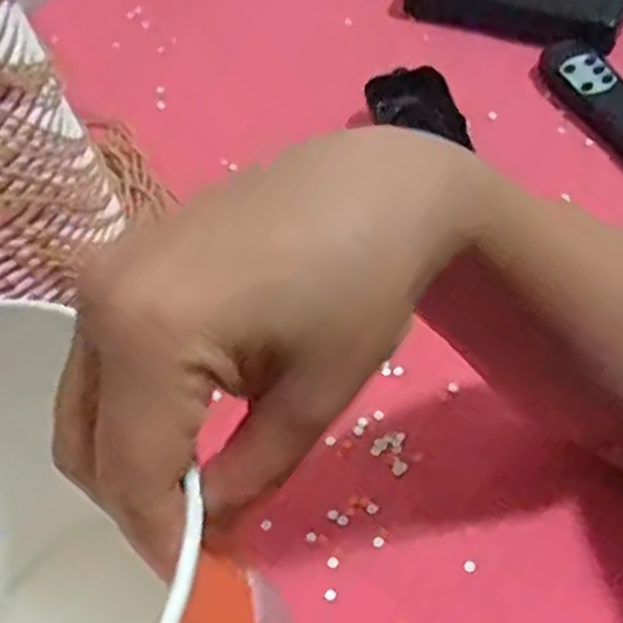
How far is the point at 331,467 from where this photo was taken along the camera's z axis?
1.249ft

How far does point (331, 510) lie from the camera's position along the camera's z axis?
368 mm

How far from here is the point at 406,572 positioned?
0.35 meters

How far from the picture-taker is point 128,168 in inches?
20.81

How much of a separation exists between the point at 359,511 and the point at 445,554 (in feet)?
0.15

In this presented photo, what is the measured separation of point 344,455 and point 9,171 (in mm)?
201

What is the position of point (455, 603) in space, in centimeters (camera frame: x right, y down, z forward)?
(6.4, 13.2, 33.3)

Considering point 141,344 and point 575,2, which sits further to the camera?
point 575,2

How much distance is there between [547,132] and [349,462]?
28.3cm

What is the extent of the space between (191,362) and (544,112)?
1.411 ft

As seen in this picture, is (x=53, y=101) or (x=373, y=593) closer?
(x=373, y=593)

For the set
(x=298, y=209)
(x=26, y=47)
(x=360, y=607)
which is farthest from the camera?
(x=26, y=47)

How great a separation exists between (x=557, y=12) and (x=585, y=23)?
0.02m

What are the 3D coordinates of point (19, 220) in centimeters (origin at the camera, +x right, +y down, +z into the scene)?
(-13.7, -4.1, 40.2)

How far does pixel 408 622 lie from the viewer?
331 millimetres

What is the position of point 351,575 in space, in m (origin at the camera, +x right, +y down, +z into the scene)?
(0.018, 0.122, 0.349)

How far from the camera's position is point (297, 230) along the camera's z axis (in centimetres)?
18.6

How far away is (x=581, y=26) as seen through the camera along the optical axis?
1.778 ft

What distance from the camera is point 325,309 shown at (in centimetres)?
18.2

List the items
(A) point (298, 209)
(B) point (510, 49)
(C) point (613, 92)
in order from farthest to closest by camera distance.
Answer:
(B) point (510, 49) > (C) point (613, 92) > (A) point (298, 209)

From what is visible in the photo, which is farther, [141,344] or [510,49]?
[510,49]

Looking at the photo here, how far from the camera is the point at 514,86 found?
551mm

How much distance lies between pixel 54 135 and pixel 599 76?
1.106ft
